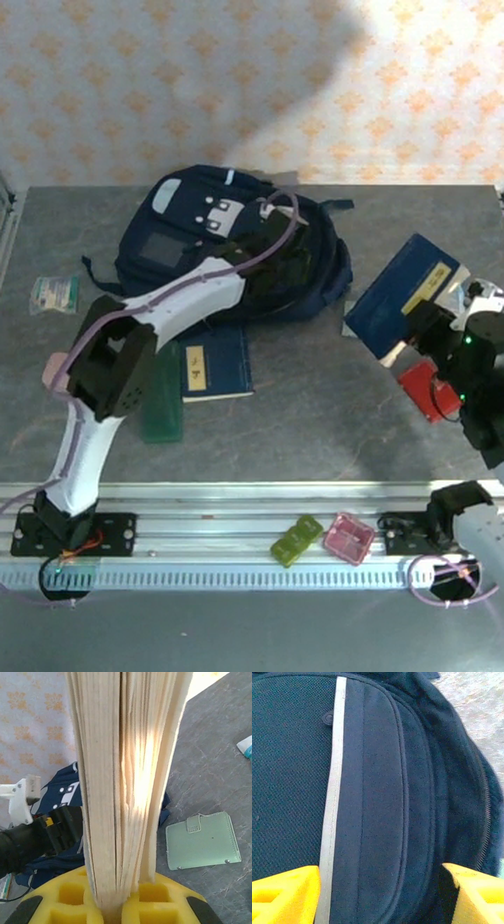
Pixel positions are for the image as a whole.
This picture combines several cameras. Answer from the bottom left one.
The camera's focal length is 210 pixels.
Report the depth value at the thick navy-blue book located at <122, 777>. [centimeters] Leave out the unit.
6
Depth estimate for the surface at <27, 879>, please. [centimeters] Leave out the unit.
50
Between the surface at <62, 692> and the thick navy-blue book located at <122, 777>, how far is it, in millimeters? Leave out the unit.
542
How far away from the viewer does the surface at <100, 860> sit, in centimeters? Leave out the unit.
6
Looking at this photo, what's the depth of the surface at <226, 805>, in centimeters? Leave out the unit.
35
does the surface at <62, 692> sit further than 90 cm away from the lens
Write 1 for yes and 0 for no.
0
